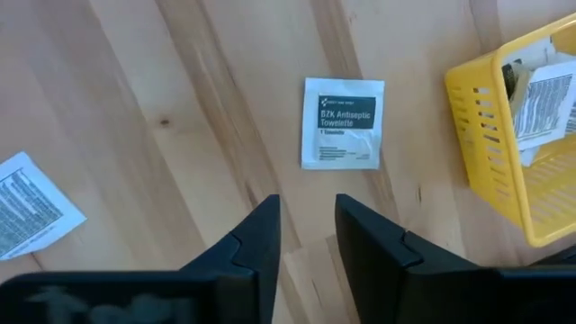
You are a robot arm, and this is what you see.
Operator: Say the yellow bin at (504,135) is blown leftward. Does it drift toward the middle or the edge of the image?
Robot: the middle
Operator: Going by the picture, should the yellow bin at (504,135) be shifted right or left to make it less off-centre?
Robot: left
